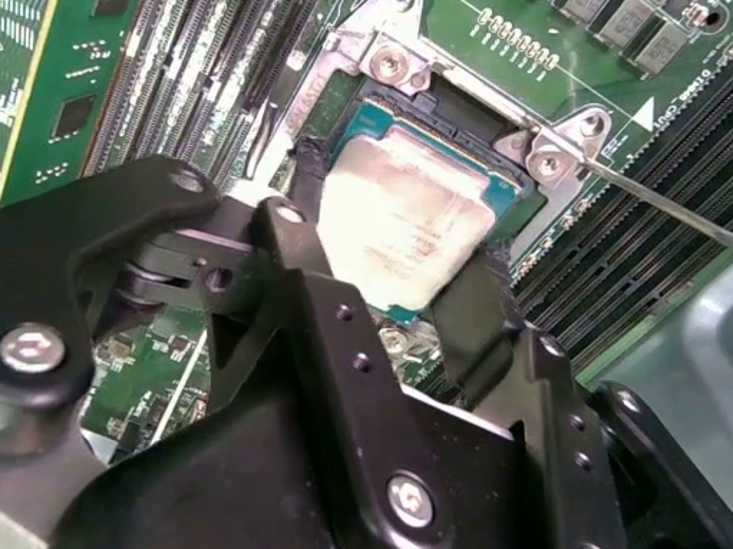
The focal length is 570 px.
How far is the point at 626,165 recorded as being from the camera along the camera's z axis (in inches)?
5.82

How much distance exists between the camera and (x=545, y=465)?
8.3cm

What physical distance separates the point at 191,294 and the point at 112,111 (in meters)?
0.06

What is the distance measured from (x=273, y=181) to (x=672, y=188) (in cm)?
10.4

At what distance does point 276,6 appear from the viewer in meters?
0.12

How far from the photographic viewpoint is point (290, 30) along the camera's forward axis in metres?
0.13

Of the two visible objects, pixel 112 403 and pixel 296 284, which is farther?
pixel 112 403

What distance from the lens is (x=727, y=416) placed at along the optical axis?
14.9 cm

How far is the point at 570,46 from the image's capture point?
131mm

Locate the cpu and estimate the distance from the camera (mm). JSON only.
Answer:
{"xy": [400, 225], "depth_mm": 143}

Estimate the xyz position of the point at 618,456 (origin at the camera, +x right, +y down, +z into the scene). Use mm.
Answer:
(47, 34, 108)

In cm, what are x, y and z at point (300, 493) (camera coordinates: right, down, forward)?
(-0.8, 2.5, 6.5)

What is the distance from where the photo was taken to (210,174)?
0.488 feet

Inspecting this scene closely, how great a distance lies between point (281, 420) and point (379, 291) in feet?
0.28

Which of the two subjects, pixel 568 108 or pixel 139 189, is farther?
pixel 568 108

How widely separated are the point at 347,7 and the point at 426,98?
2.8 cm

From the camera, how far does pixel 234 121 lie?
0.14m

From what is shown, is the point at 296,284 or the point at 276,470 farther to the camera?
the point at 296,284
